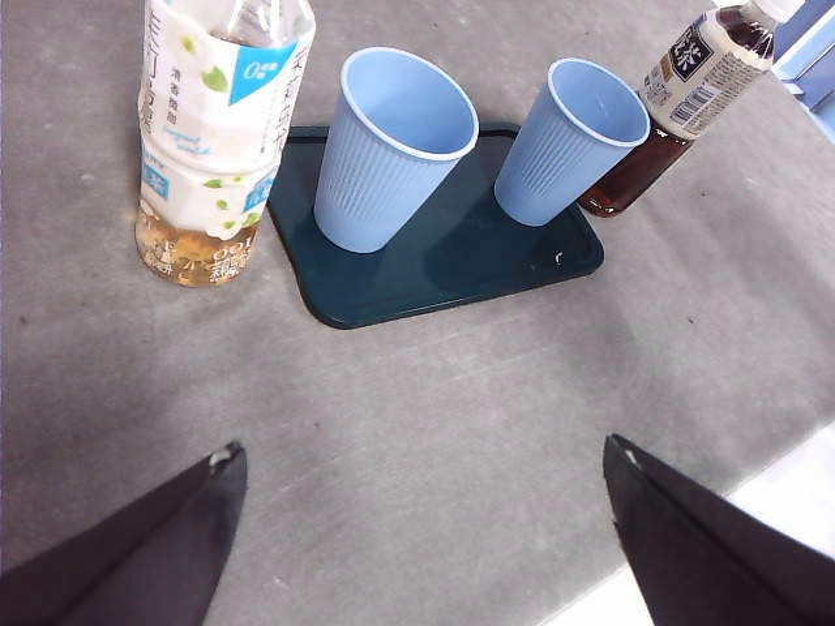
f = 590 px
Determine whether the blue cup seen at x=561, y=163 is narrower than 10 cm.
=> yes
Between the blue cup seen at x=561, y=163 and the tray seen at x=459, y=253, what's the distance (cm)? Leave out the unit.
=> 9.6
Along the viewing direction, how far away is the tray seen at x=459, y=253 (cm)? Leave out the unit.
=> 43.6
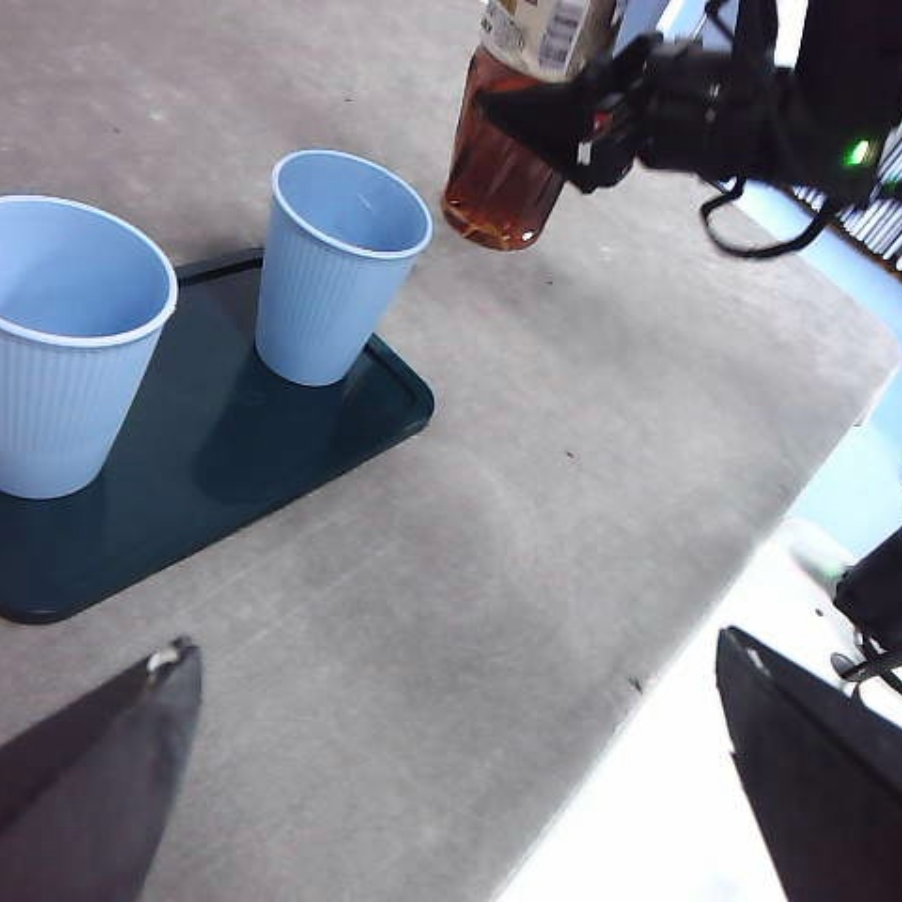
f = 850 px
Between the blue cup seen at x=348, y=226 and the bottle seen at x=498, y=196, what's the distance (cm)? Leave out the unit.
=> 17.1
Along the viewing direction, how far away is the bottle seen at x=498, y=196 (cm)? Leave out the unit.
=> 60.7
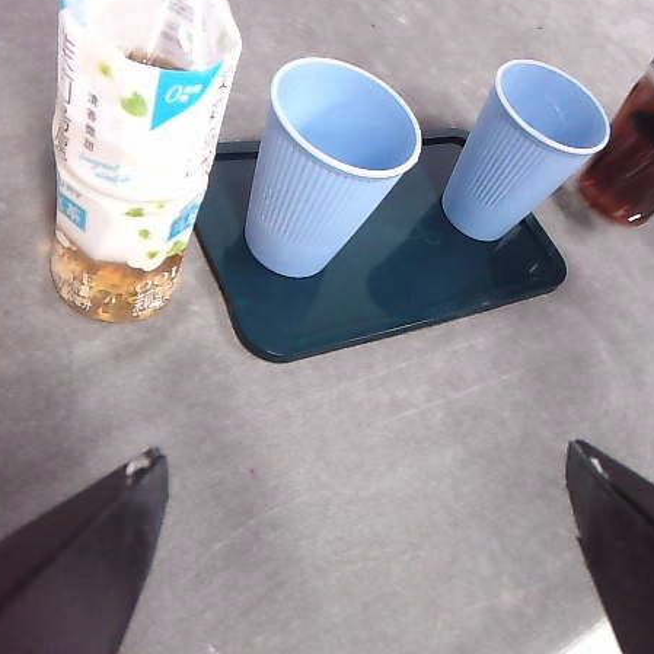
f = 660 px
Between the bottle seen at x=149, y=42 and the tray seen at x=408, y=274, what's the distance (cm)? Leave out the unit.
=> 24.4
Along the viewing direction, how far away is the bottle seen at x=149, y=42 (cm)? Leave out the unit.
=> 23.5
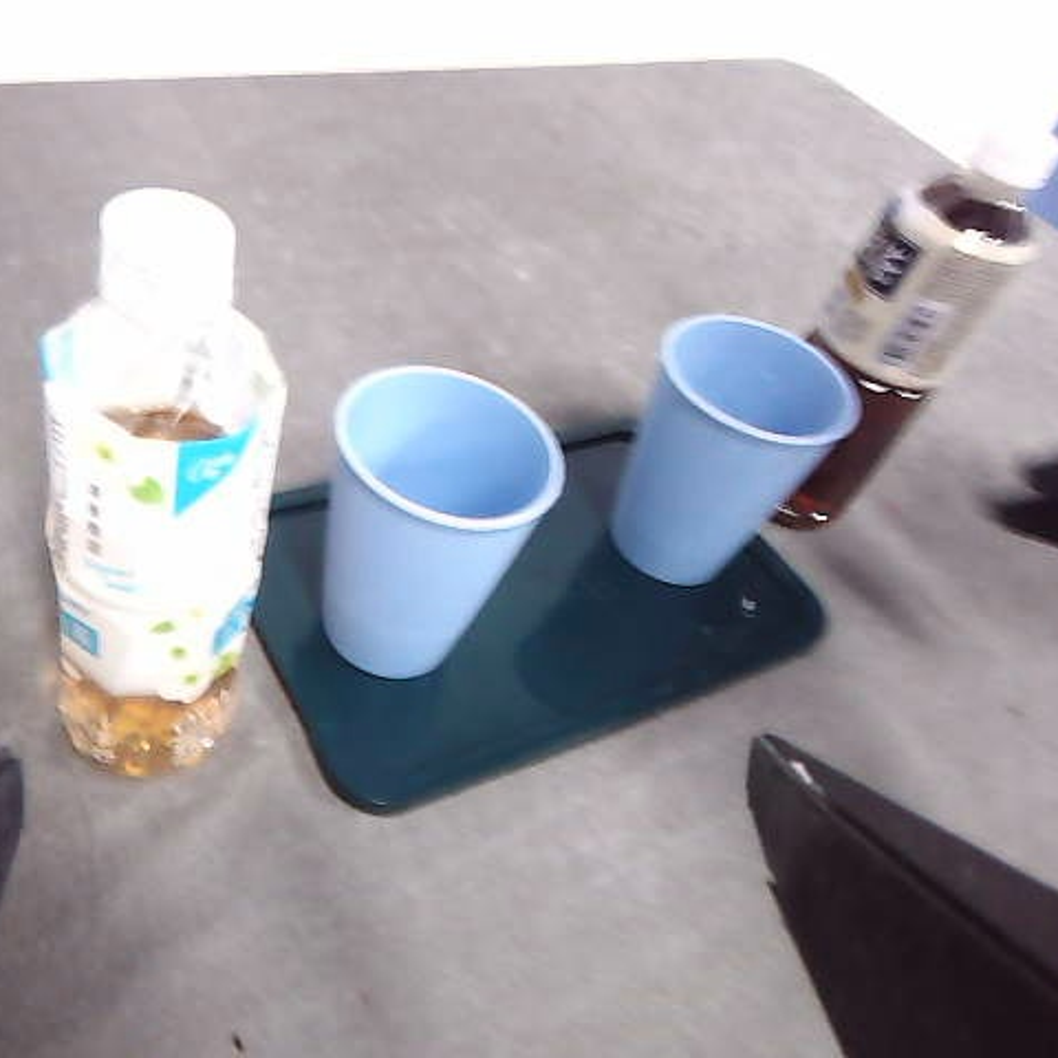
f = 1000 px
Between the blue cup seen at x=448, y=474 and the tray seen at x=580, y=649, what's the distance (cm)? Leave out the unit.
=> 10.5
Along the viewing direction, how far away is the tray seen at x=580, y=649 (cm)? Leave out the unit.
=> 44.3
